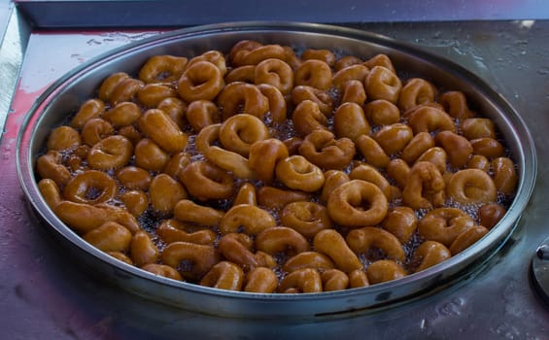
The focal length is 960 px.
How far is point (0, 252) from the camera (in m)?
1.07
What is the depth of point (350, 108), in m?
1.20
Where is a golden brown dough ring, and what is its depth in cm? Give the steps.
Location: (376, 241)
Opposite edges: (348, 234), (403, 250)
Apparent size = sqrt((403 - 348)**2 + (250 - 234)**2) = 57 px
Actual size ~ 6.3 cm
Depth = focal length * actual size / apparent size = 960 * 6.3 / 57 = 106.1 cm
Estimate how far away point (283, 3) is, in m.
1.44
